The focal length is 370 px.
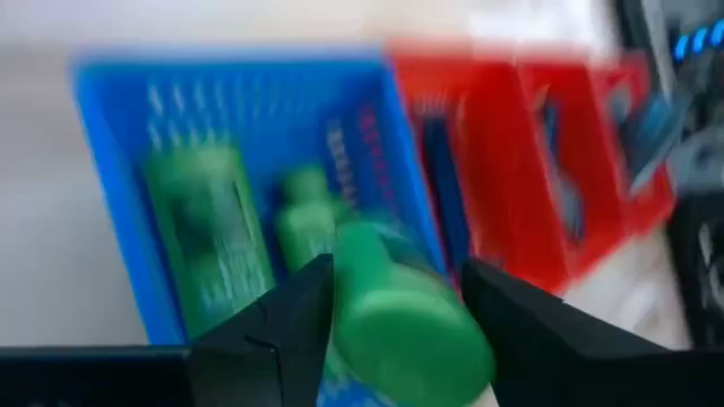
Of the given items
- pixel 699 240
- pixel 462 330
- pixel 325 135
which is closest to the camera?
pixel 462 330

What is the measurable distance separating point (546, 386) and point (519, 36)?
1.291 ft

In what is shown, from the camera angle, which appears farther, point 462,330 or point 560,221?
point 560,221

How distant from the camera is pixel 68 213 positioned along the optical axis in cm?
14.2

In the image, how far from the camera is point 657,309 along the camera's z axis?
0.473m

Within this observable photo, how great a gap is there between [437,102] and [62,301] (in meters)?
0.218

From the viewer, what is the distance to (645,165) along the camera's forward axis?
31.9 cm

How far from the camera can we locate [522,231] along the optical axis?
0.242 metres

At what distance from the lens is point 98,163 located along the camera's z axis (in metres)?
0.101

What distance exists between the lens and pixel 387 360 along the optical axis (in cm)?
7.8

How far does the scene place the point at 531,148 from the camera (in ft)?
0.751

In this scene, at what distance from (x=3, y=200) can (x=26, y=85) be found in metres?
0.045

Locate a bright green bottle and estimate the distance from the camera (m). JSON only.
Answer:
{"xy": [389, 300], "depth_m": 0.076}

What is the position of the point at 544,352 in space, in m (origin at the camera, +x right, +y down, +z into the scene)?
(0.032, 0.026, 0.066)

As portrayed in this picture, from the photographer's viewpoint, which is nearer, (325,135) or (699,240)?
(325,135)

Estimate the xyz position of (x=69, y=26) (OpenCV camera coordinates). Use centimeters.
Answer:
(-12.2, -7.4, 15.0)

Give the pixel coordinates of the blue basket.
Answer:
(113,135)

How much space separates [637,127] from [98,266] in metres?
0.388

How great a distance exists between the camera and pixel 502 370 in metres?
0.080
